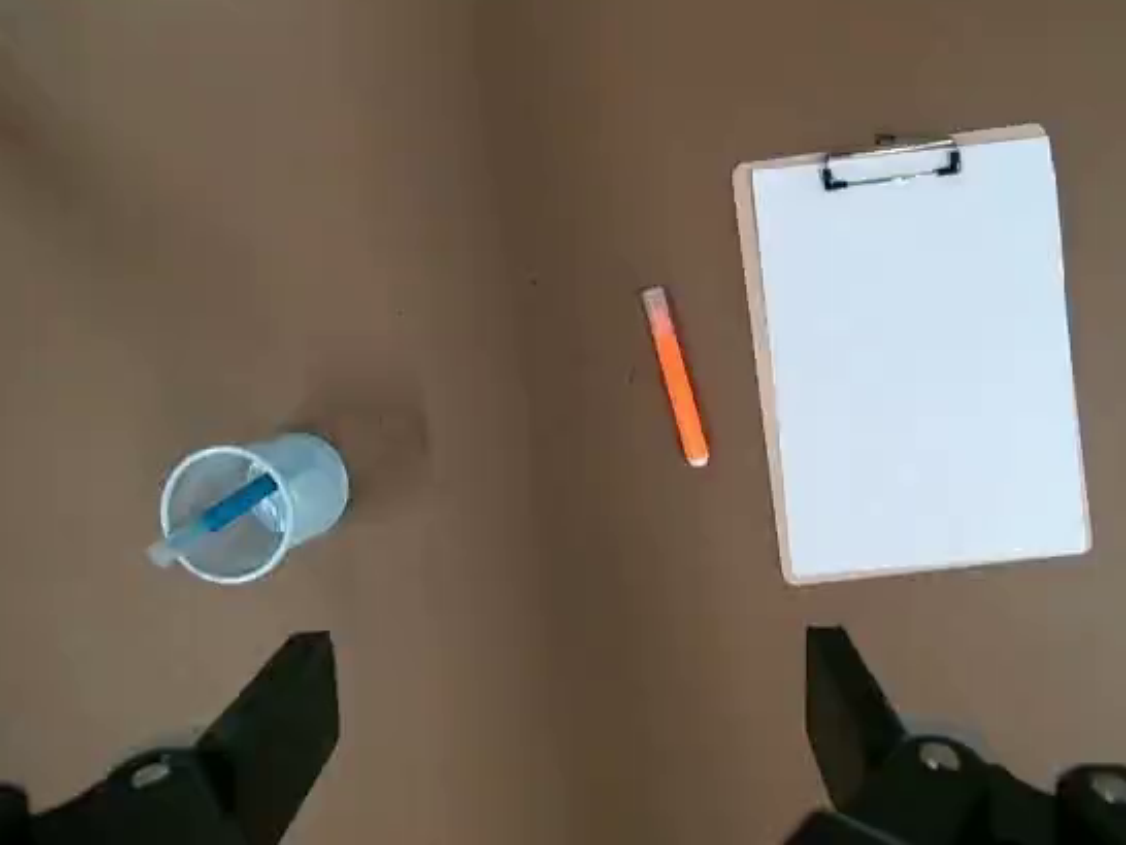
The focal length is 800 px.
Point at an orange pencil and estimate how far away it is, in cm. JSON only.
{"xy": [652, 297], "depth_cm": 58.5}
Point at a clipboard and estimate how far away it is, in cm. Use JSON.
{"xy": [904, 258], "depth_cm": 57.5}
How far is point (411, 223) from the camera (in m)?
0.598
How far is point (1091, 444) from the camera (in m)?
0.570
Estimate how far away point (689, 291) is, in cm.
58.6
